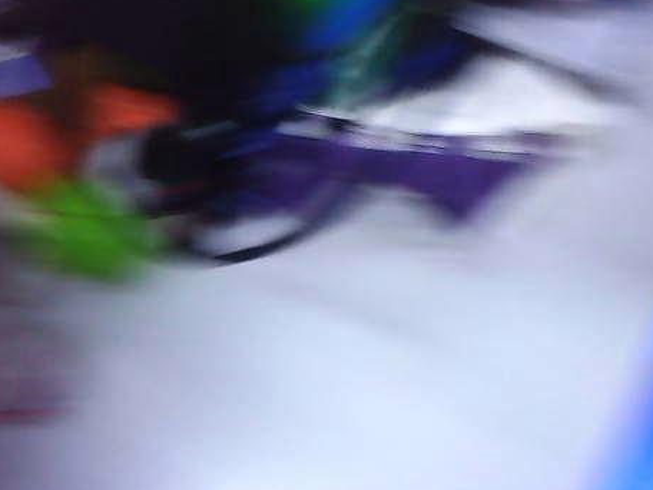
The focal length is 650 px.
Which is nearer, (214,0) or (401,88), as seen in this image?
(214,0)

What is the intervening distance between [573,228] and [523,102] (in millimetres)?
96

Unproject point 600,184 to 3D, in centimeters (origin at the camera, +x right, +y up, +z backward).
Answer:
(19.6, 4.4, -46.1)

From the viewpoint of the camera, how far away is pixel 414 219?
48.3cm

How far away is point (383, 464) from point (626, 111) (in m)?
0.312

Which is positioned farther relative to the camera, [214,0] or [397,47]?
[397,47]

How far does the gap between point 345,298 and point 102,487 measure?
0.211m

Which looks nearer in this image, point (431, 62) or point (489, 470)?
point (489, 470)

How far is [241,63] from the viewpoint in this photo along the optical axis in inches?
10.31

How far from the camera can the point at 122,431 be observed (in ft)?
1.517

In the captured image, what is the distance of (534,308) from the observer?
430 mm

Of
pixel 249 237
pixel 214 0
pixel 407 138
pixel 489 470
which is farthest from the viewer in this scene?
pixel 249 237

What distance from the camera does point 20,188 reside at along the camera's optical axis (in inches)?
19.52

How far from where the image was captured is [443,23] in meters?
0.496

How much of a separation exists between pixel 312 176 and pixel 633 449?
0.277 m

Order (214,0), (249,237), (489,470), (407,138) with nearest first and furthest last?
(214,0), (489,470), (407,138), (249,237)

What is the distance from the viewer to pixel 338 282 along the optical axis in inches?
18.68

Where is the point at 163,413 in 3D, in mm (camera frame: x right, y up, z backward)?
(-115, -119, -461)

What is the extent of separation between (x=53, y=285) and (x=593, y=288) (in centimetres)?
41.1

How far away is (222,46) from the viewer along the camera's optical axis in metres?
0.260

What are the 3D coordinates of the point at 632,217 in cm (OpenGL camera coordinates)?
(21.1, 1.9, -44.4)

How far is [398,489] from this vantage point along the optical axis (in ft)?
1.309

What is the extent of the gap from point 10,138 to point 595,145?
42.2cm
